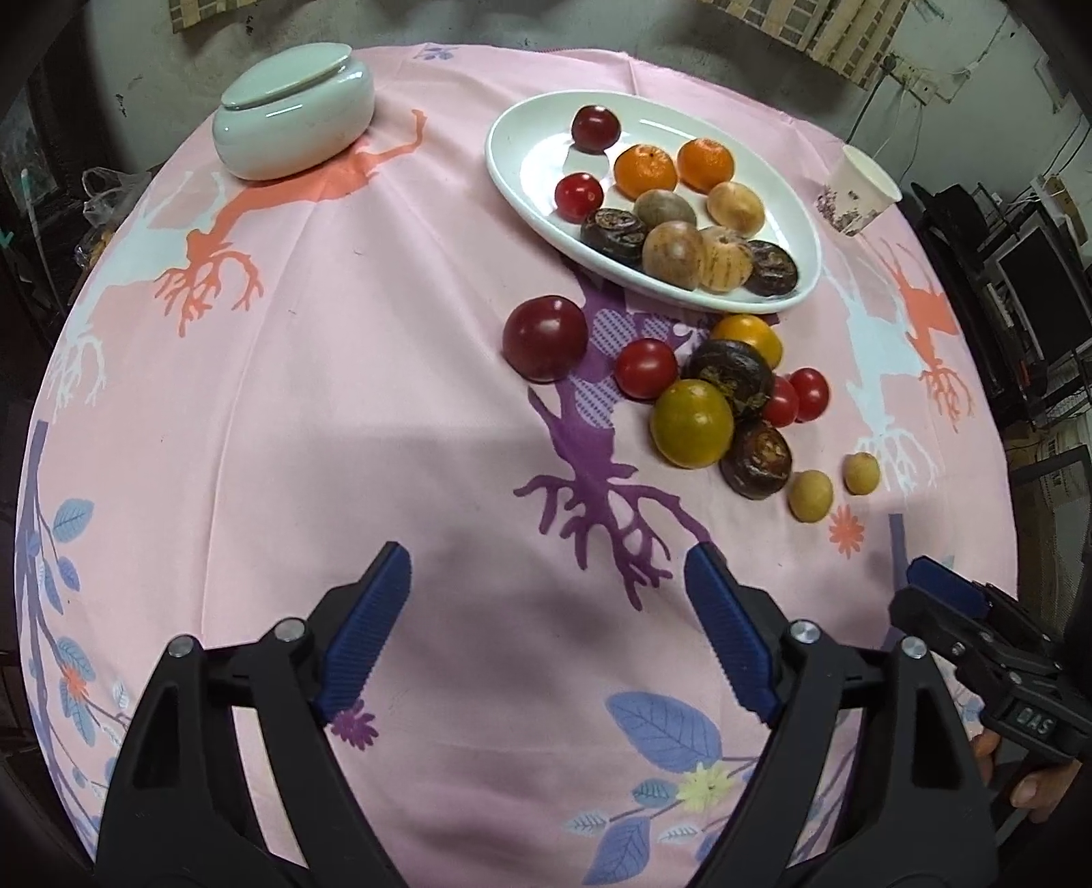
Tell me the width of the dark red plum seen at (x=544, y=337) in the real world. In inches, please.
approximately 1.6 in
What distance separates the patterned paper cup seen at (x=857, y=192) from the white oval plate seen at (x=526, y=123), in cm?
approximately 29.5 cm
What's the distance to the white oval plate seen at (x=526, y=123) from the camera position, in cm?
approximately 25.5 cm
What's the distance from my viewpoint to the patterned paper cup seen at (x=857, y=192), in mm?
approximately 251 mm
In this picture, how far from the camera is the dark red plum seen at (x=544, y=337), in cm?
approximately 18.0 cm
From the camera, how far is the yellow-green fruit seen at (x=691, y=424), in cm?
approximately 17.6 cm
